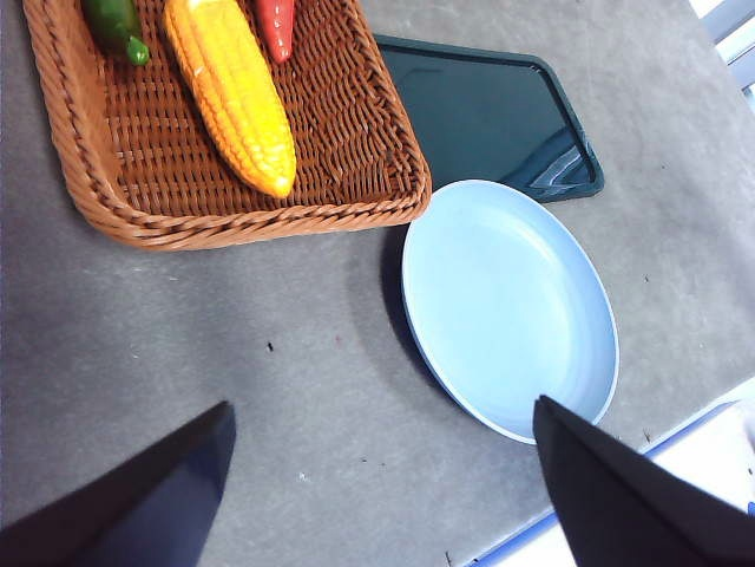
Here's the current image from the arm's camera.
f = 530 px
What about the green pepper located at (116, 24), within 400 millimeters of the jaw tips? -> yep
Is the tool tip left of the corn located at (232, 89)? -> nope
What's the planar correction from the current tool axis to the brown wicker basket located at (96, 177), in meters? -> 0.124 meters to the left / 0.033 meters up
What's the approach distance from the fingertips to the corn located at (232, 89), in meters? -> approx. 0.207 meters
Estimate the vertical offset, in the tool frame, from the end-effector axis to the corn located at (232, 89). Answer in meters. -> 0.068 meters up
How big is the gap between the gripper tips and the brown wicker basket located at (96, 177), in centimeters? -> approx. 17.9 centimeters
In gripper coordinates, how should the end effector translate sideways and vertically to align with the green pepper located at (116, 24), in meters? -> 0.150 meters to the left / 0.101 meters up
